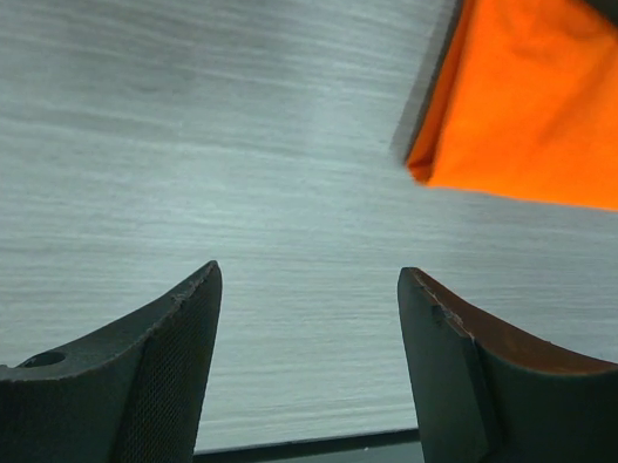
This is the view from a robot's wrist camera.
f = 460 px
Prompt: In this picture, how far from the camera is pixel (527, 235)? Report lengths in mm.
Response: roughly 311 mm

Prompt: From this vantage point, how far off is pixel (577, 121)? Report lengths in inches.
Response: roughly 10.1 in

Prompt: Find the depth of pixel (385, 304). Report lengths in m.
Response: roughly 0.307 m

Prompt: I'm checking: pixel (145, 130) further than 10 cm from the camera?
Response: yes

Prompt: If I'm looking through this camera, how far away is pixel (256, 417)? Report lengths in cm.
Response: roughly 32.9 cm

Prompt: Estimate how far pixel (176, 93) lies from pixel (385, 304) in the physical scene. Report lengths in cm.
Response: roughly 18.7 cm

